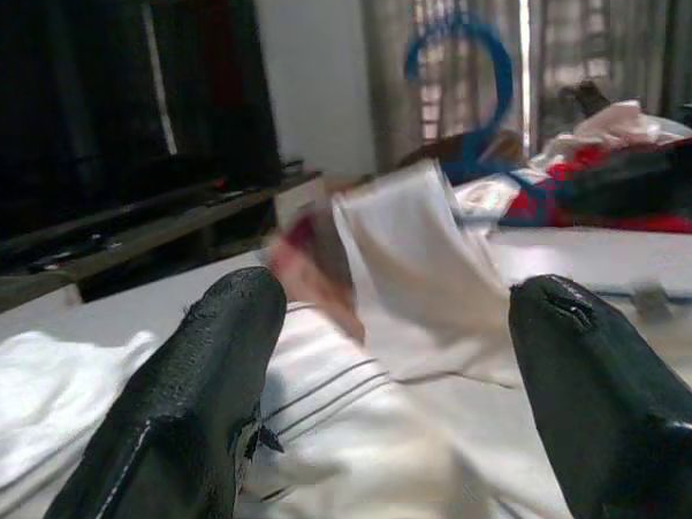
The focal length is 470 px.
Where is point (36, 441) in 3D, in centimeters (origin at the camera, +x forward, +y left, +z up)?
(28.2, 18.6, -10.9)

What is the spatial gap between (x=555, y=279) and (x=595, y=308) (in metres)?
0.013

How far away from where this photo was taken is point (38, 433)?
0.945 feet

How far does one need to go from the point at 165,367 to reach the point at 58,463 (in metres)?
0.271

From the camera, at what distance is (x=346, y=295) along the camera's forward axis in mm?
304

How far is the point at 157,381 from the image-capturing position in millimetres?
61

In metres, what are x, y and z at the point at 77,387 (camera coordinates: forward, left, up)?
(0.335, 0.192, -0.091)

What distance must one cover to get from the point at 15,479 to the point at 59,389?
3.12 inches

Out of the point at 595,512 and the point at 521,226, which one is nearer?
the point at 595,512

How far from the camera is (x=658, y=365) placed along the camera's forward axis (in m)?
0.064

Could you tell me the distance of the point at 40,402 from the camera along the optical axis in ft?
1.040

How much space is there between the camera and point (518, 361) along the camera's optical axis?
9.8cm

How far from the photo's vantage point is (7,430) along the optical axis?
11.14 inches

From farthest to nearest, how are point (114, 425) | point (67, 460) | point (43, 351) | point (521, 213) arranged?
point (521, 213), point (43, 351), point (67, 460), point (114, 425)

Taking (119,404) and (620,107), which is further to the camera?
(620,107)

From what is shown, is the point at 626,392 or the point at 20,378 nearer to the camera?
the point at 626,392

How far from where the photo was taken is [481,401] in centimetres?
25.7

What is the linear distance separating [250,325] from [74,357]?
1.233 feet

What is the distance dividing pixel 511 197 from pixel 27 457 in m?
0.567

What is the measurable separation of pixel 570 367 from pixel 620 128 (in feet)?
2.356

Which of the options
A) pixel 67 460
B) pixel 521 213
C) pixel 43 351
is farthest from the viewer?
pixel 521 213

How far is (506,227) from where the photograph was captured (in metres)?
0.610

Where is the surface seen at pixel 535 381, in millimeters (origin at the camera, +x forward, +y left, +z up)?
(87, -36, -23)
